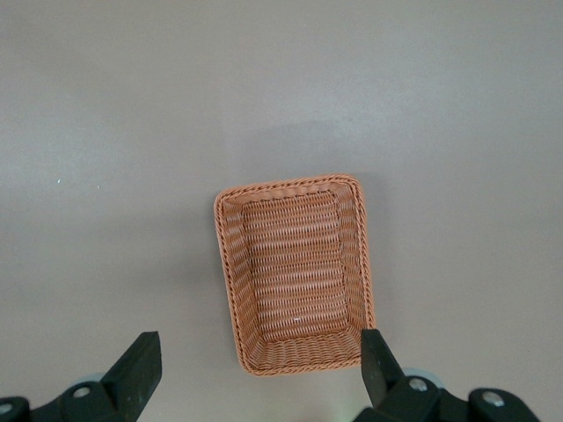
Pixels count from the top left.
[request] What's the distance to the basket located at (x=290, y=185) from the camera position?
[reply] Approximately 570 millimetres.
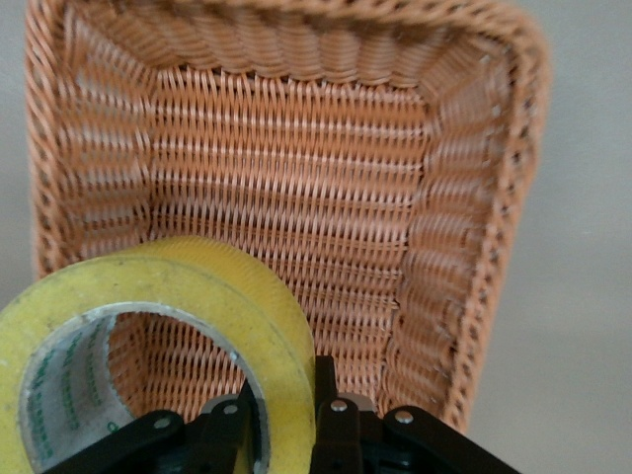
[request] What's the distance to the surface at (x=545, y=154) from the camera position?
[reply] Approximately 237 millimetres.
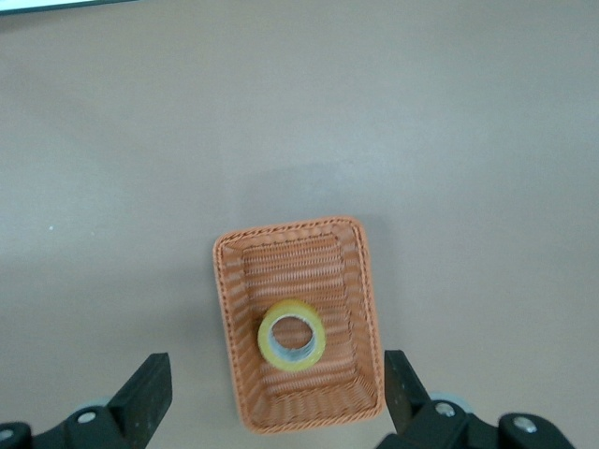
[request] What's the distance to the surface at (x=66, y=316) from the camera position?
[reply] Approximately 643 millimetres.
